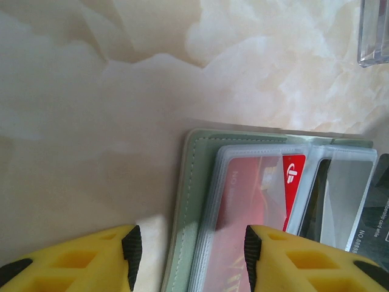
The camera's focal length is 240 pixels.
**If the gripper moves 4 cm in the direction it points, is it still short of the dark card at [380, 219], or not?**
yes

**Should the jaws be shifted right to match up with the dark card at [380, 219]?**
yes

